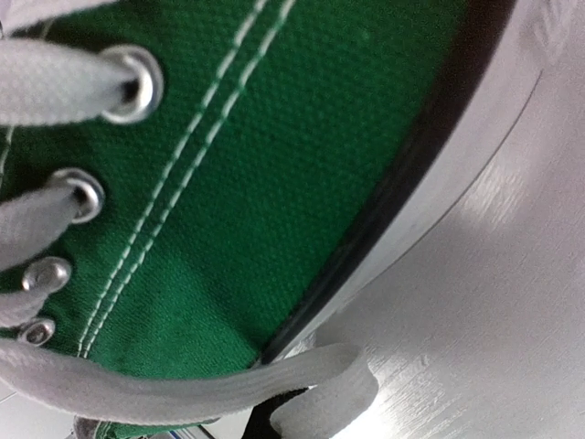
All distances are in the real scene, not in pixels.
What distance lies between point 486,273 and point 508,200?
0.016 meters

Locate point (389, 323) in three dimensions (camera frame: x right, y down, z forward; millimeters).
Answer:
(25, 25, 71)

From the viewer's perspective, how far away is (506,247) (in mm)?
49

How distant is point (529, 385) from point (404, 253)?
4.7cm

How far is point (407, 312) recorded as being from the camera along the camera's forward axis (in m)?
0.068

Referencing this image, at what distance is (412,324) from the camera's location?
0.068m

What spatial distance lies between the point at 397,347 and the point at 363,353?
0.034 feet

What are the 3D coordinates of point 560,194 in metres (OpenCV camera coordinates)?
(0.047, -0.004, 0.040)

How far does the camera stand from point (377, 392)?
0.080 meters

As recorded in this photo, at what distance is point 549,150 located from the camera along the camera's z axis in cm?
3.9

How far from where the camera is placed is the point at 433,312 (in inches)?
2.50

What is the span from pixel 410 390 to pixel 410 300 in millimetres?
31

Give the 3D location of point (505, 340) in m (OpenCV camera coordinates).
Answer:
(0.048, 0.026, 0.054)

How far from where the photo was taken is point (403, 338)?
0.071 metres

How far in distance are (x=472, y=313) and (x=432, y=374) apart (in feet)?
0.074

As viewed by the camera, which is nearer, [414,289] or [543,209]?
[543,209]

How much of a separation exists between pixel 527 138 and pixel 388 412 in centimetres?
8.5

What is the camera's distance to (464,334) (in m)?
0.060

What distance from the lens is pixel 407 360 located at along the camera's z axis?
7.2cm
